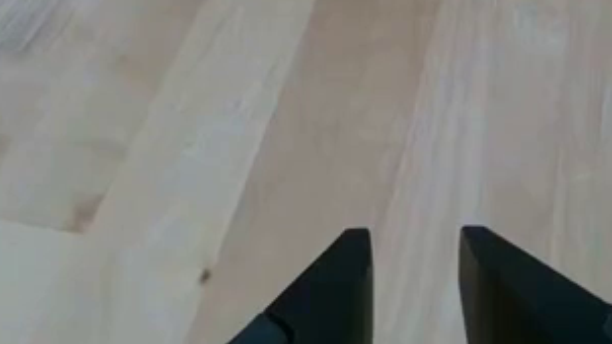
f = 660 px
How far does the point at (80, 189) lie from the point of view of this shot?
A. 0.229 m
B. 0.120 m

A

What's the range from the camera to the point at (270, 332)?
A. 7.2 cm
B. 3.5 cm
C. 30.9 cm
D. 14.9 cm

A

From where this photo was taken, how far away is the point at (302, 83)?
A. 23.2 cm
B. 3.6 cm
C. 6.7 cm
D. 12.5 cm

A

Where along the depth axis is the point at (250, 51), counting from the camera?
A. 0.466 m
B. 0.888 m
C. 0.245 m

C

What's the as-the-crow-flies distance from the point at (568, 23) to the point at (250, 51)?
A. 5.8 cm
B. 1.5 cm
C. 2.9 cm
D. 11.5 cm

D

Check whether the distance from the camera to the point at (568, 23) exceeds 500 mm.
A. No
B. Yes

A

